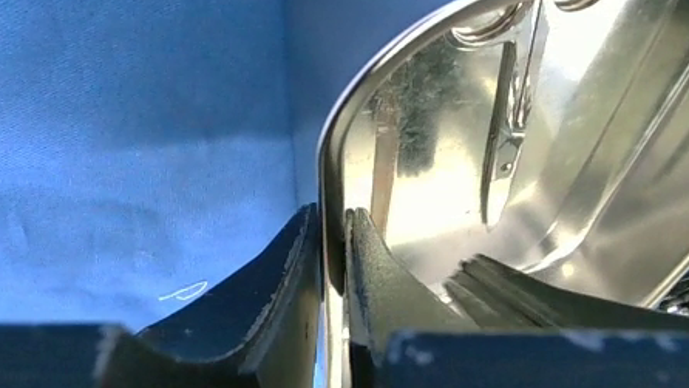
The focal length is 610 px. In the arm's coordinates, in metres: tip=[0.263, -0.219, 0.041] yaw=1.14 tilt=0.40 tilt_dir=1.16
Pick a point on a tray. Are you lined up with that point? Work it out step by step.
Tray: at (671, 79)
Where the gripper would land: (313, 163)
Offset right in the image ≈ 0.125 m
Offset up in the image ≈ -0.015 m (measured in the arm's xy plane; from this camera angle, the point appears above the landing spot)
Image right, in the arm's axes = (cos(yaw), sin(yaw)) = (cos(1.14), sin(1.14)) = (0.418, 0.909)
Image up, in the arm's axes = (-sin(yaw), cos(yaw)) = (-0.909, 0.418)
Move = offset right × image right + offset up × image up = 0.125 × (0.418, 0.909) + (-0.015) × (-0.909, 0.418) = (0.066, 0.107) m
Goal = tip + move = (0.263, -0.219) + (0.066, 0.107) = (0.329, -0.112) m
Length of the move = √(0.066² + 0.107²) = 0.126 m
Lined up (within 0.02 m)? 0.126 ≥ 0.02, so no
